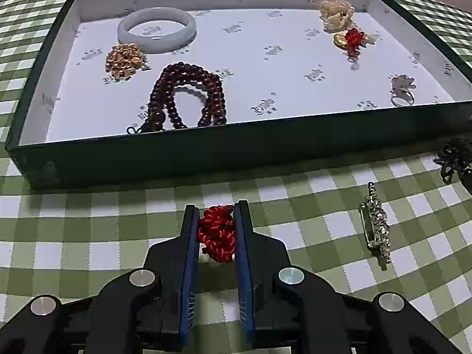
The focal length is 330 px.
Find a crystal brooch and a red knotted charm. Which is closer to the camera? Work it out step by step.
Crystal brooch: pixel (376, 224), depth ≈ 14.4 cm
Red knotted charm: pixel (216, 235), depth ≈ 12.3 cm
Comparison: 12.3 < 14.4
Answer: red knotted charm
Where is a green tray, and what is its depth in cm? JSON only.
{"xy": [256, 145], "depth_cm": 16.3}
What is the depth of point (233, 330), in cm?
11.7
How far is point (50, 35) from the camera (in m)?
0.213
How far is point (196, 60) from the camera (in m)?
0.250
